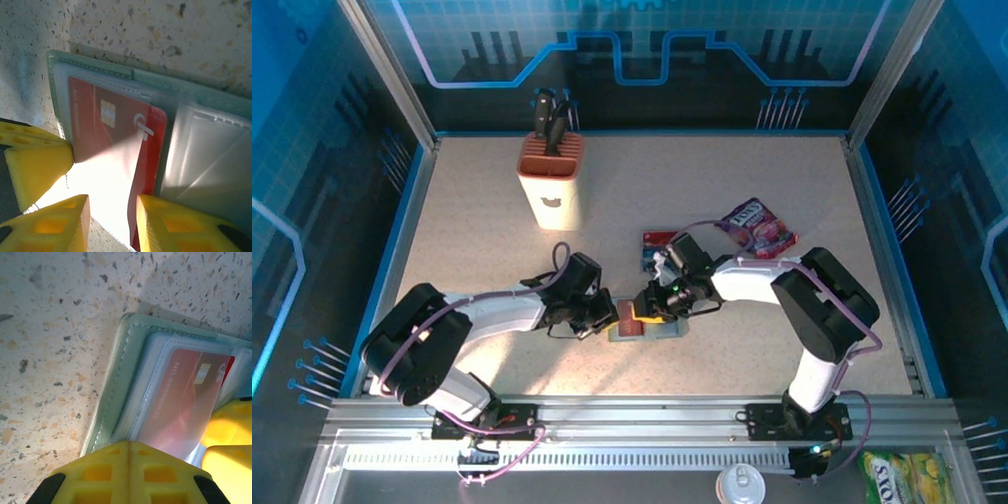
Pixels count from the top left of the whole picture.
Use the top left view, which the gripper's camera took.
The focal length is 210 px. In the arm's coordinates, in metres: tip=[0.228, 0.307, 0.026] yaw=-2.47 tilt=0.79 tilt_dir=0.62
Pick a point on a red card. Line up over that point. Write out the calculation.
Red card: at (109, 131)
Where the gripper would land: (127, 193)
Gap right in the image ≈ -0.011 m
Gap up in the image ≈ 0.029 m
Image right, in the arm's axes = (cos(yaw), sin(yaw)) = (cos(-2.47), sin(-2.47)) = (-0.783, -0.622)
Image up, in the arm's axes = (-sin(yaw), cos(yaw)) = (0.622, -0.783)
Move = gap right × image right + gap up × image up = -0.011 × (-0.783, -0.622) + 0.029 × (0.622, -0.783) = (0.027, -0.016) m
Target = tip + move = (0.228, 0.307) + (0.027, -0.016) = (0.255, 0.291) m
Length of the move = √(0.027² + (-0.016)²) = 0.031 m
Lined up before the move (within 0.02 m)? 0.031 ≥ 0.02, so no
